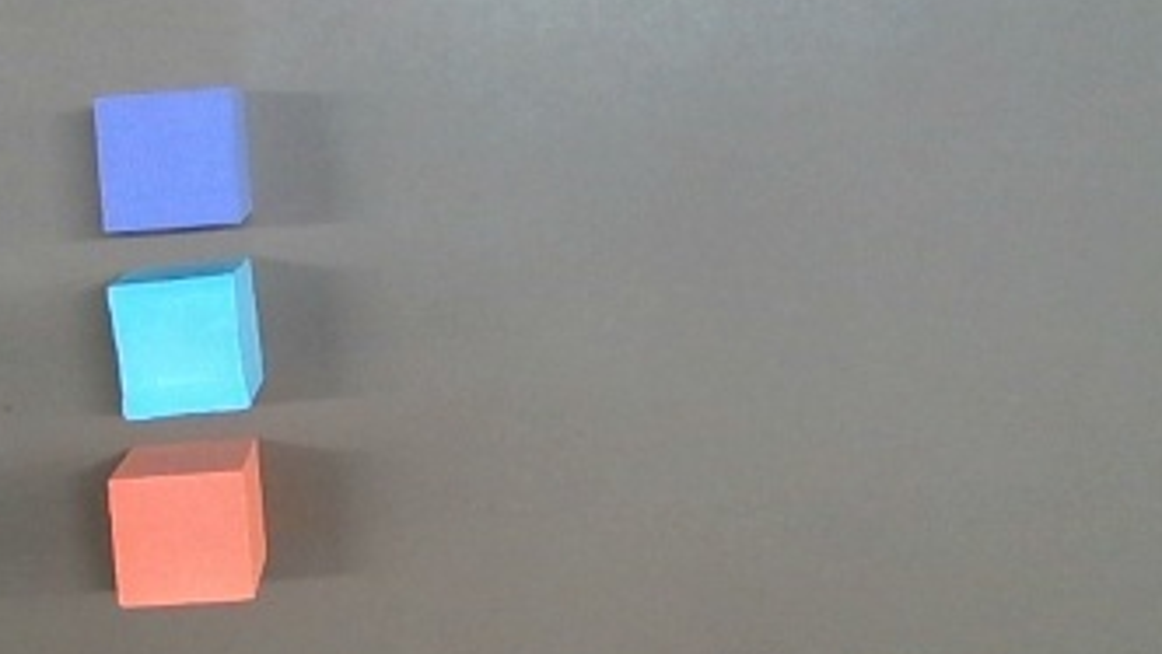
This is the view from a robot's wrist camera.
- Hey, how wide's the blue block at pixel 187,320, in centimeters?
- 6.2 centimeters
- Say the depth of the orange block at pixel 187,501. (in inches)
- 24.1 inches
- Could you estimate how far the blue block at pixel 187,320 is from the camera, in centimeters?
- 60.2 centimeters
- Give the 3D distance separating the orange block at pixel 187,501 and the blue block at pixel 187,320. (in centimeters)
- 8.4 centimeters
